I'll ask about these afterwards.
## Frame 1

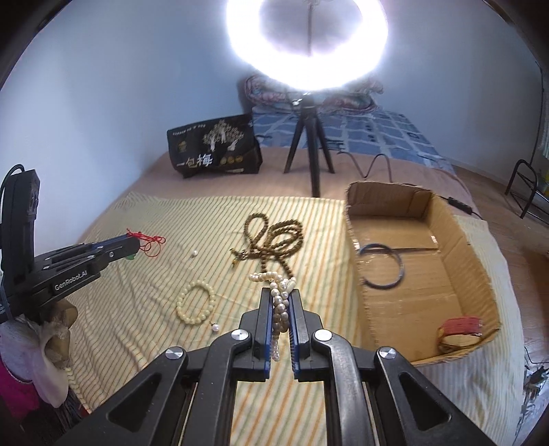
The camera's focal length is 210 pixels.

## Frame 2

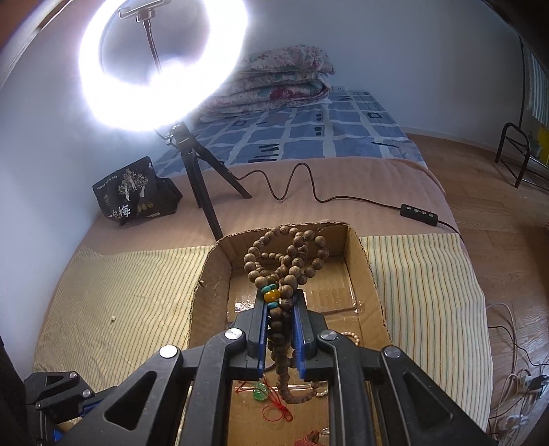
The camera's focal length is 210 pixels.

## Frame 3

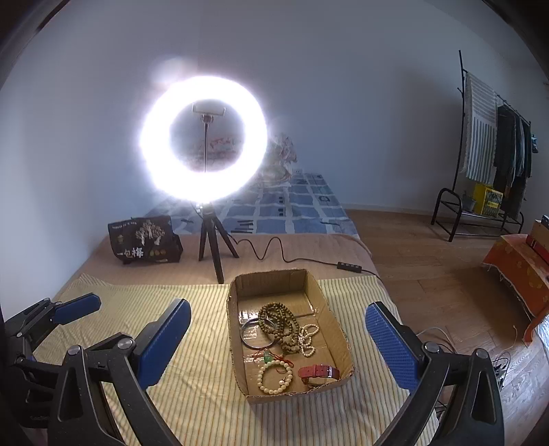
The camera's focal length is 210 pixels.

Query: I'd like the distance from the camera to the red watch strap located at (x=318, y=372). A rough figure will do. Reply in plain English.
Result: From the viewpoint of this photo, the red watch strap located at (x=318, y=372) is 10 in away.
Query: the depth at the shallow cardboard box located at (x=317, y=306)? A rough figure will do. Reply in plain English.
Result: The shallow cardboard box located at (x=317, y=306) appears at a camera distance of 16 in.
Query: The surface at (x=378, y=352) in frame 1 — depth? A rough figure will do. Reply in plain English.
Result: The depth of the surface at (x=378, y=352) in frame 1 is 3 in.
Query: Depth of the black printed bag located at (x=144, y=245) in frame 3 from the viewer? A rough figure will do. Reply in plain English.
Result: Seen from the camera, the black printed bag located at (x=144, y=245) in frame 3 lies at a depth of 21 in.
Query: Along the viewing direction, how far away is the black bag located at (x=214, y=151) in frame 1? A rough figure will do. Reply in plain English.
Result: Along the camera's viewing axis, the black bag located at (x=214, y=151) in frame 1 is 18 in out.
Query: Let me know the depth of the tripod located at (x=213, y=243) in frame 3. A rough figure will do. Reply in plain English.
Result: Judging by eye, the tripod located at (x=213, y=243) in frame 3 is 20 in from the camera.
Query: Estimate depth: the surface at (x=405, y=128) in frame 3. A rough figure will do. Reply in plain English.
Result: Relative to the camera, the surface at (x=405, y=128) in frame 3 sits at a depth of 55 in.
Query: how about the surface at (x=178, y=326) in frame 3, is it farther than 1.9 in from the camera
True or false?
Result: true
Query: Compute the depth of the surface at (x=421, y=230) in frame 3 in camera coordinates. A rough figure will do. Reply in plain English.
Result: The distance between the camera and the surface at (x=421, y=230) in frame 3 comes out to 58 in.
